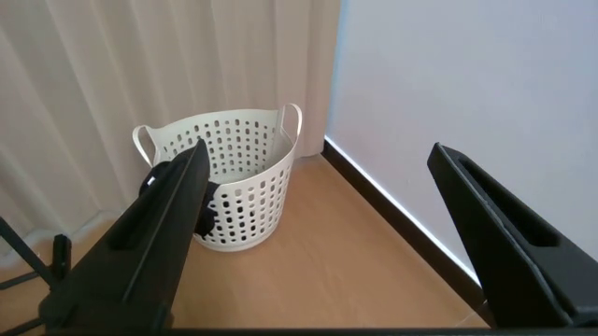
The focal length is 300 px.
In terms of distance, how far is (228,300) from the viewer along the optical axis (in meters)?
0.844

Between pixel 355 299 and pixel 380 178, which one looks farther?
pixel 380 178

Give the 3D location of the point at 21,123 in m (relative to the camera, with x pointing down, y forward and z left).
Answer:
(-0.115, 0.755, 0.696)

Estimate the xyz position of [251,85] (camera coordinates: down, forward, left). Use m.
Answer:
(-0.277, 1.005, 0.149)

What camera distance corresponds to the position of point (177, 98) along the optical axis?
35.95 inches

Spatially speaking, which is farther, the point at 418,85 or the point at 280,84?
the point at 280,84

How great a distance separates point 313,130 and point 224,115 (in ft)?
1.246

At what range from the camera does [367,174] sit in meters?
1.119

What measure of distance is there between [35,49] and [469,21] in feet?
3.114

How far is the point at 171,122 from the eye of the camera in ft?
3.061

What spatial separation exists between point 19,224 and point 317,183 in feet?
3.235

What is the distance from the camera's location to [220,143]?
107.4cm

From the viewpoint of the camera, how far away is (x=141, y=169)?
39.00 inches

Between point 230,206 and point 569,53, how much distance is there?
0.747 meters

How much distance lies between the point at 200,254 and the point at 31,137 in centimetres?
55.4

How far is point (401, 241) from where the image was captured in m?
1.013

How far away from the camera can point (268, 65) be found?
980 mm

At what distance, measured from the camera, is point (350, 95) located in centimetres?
106.8

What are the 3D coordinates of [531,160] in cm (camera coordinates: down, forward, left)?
(-1.8, 59.5, -46.4)

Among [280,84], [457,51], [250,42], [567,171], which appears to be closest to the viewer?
[567,171]

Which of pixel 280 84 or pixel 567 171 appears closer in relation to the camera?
pixel 567 171

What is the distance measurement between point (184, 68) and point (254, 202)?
437 millimetres

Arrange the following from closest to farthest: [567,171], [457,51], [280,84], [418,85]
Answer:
[567,171] → [457,51] → [418,85] → [280,84]
